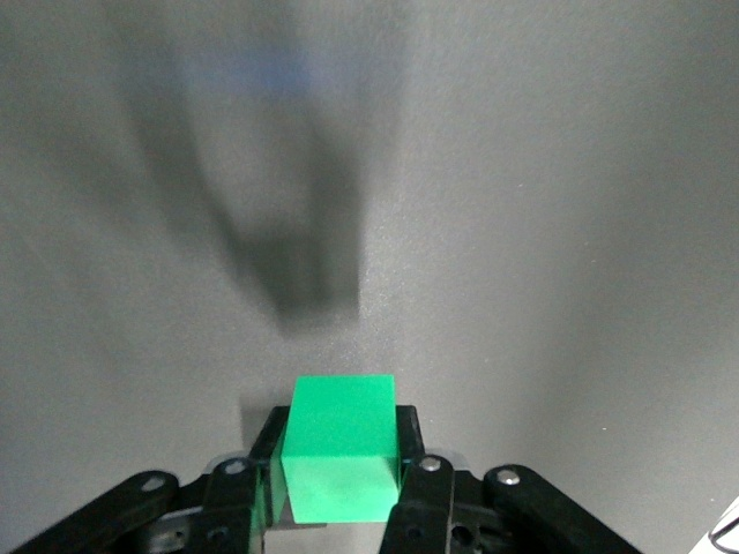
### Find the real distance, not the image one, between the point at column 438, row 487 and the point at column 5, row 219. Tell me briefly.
Around 16.3 centimeters.

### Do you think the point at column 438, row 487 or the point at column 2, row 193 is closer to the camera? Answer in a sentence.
I'd say the point at column 438, row 487.

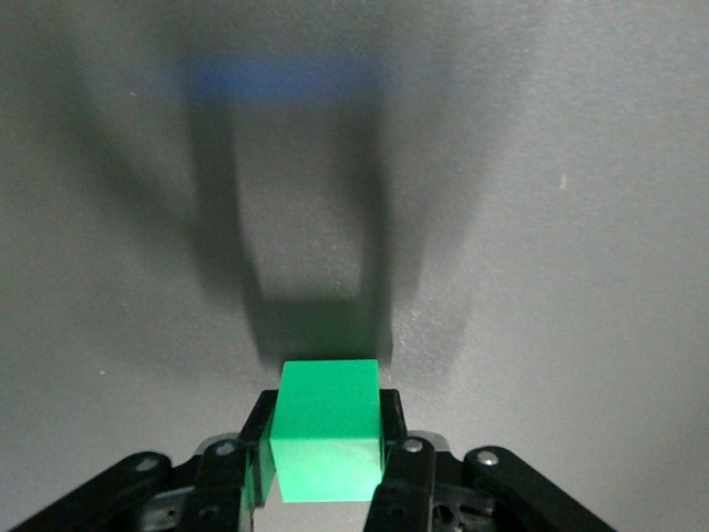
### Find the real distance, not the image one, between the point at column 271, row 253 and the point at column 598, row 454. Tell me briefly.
Around 17.0 centimeters.

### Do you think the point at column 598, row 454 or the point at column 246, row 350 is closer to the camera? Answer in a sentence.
I'd say the point at column 246, row 350.

